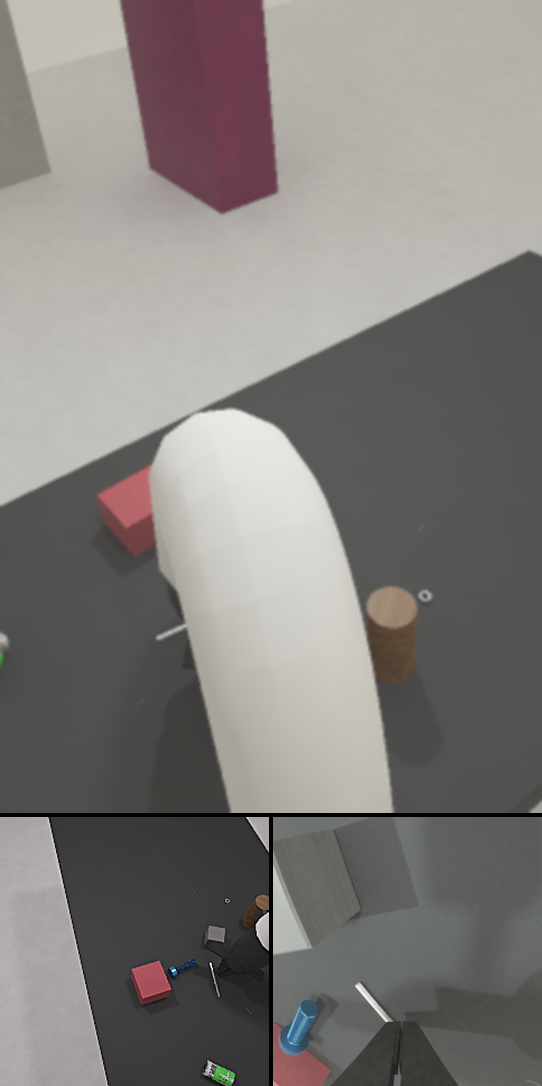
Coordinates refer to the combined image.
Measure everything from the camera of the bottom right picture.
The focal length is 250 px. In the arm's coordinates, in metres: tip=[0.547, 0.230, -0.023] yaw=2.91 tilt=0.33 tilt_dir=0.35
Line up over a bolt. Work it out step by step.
Bolt: pixel (299, 1029)
Going straight down, the gripper lands at: (406, 1018)
Gap right in the picture: about -0.067 m
Gap up in the picture: about -0.017 m
Picture right, in the arm's axes = (cos(yaw), sin(yaw)) = (cos(2.91), sin(2.91)) = (-0.973, 0.230)
Picture up, in the arm's axes = (-sin(yaw), cos(yaw)) = (-0.230, -0.973)
Move = gap right * picture right + gap up * picture up = -0.067 * (-0.973, 0.230) + (-0.017) * (-0.230, -0.973) = (0.069, 0.001) m
Target = tip + move = (0.547, 0.230) + (0.069, 0.001) = (0.616, 0.231) m
Distance to move = sqrt(0.069^2 + 0.001^2) = 0.069 m
Lined up to begin with (within 0.02 m)? 0.069 >= 0.02, so no
